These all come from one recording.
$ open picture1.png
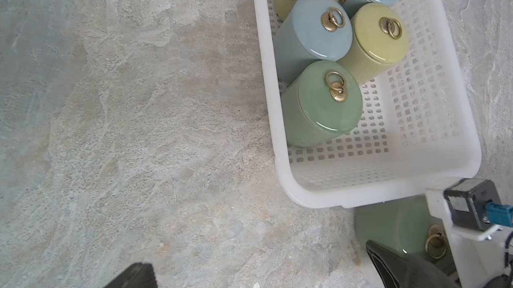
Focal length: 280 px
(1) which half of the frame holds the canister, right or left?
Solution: Right
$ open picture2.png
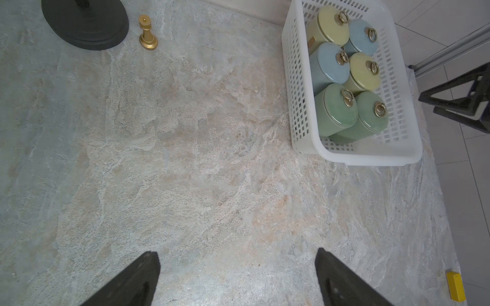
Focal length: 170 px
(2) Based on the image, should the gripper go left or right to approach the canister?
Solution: Right
